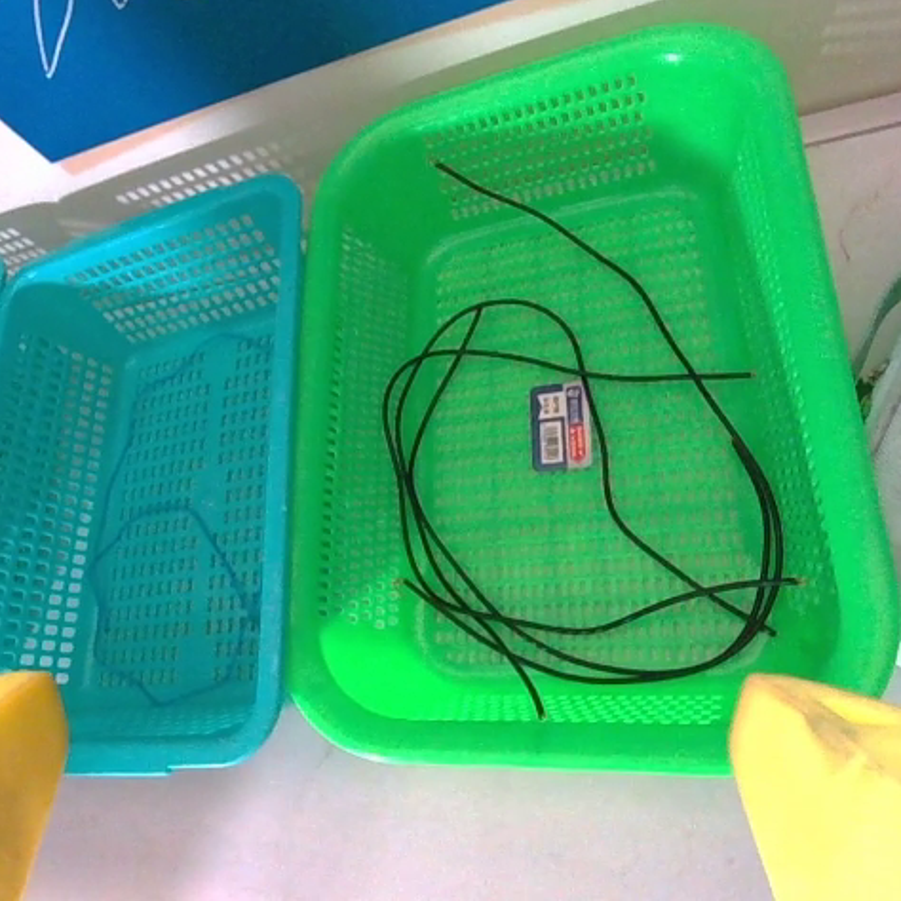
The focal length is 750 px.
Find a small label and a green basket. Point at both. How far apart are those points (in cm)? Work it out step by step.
Small label: at (557, 422), depth ≈ 44.4 cm
Green basket: at (544, 75), depth ≈ 42.3 cm
Gap in the image plane ≈ 19.8 cm
Depth gap = 44.4 − 42.3 = 2.1 cm
Total distance = √(gap in the image plane² + depth gap²) = √(19.8² + 2.1²) = 19.9 cm
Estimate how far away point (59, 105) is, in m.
0.50
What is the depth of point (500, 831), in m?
0.39
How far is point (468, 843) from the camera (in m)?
0.39
